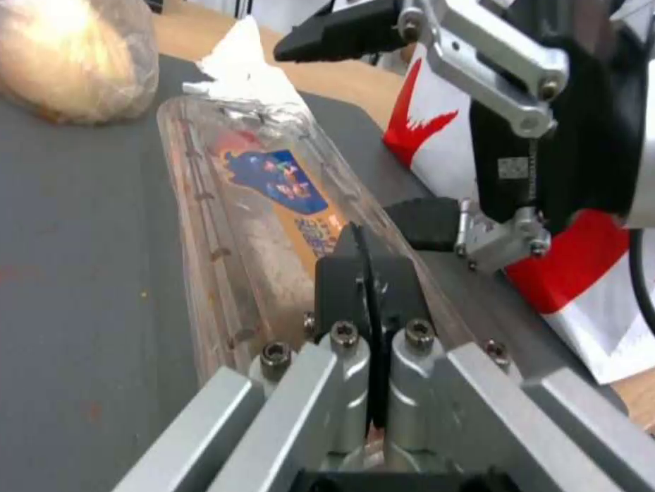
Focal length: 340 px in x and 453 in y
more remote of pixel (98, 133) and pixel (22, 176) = pixel (98, 133)
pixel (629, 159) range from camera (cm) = 11
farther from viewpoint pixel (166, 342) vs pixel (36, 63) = pixel (36, 63)
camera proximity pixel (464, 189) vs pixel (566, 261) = pixel (566, 261)
